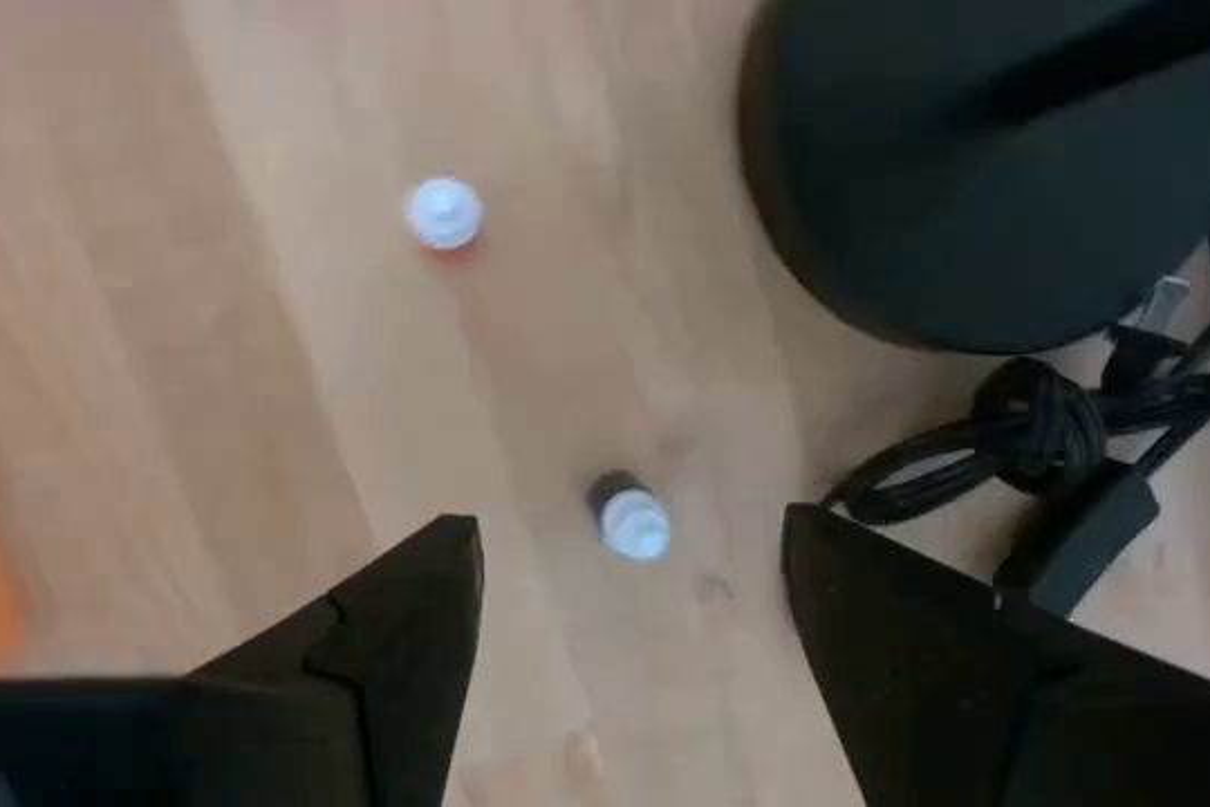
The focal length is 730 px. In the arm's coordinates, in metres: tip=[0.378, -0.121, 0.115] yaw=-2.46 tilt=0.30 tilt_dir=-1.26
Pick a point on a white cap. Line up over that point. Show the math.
White cap: pixel (628, 521)
Where the gripper would land: (560, 437)
Gap right in the image ≈ 0.015 m
Gap up in the image ≈ -0.018 m
Image right, in the arm's axes = (cos(yaw), sin(yaw)) = (cos(-2.46), sin(-2.46)) = (-0.777, -0.630)
Image up, in the arm's axes = (-sin(yaw), cos(yaw)) = (0.630, -0.777)
Move = gap right × image right + gap up × image up = 0.015 × (-0.777, -0.630) + (-0.018) × (0.630, -0.777) = (-0.023, 0.005) m
Target = tip + move = (0.378, -0.121) + (-0.023, 0.005) = (0.355, -0.116) m
Distance to move = √((-0.023)² + 0.005²) = 0.024 m
Already lined up (within 0.02 m)? 0.024 ≥ 0.02, so no
